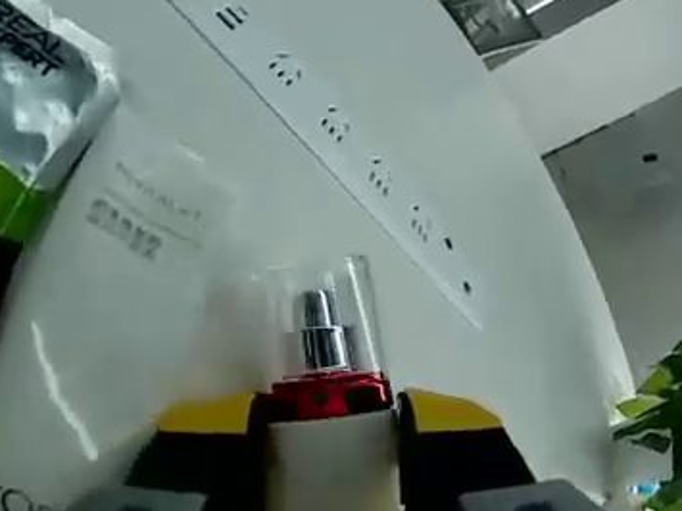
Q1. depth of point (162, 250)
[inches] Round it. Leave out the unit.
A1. 5

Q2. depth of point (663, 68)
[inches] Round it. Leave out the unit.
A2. 68

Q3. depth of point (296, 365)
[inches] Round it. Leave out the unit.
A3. 5

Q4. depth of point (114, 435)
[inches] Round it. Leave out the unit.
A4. 4

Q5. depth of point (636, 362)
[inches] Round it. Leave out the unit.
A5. 69

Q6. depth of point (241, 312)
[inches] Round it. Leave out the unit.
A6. 6

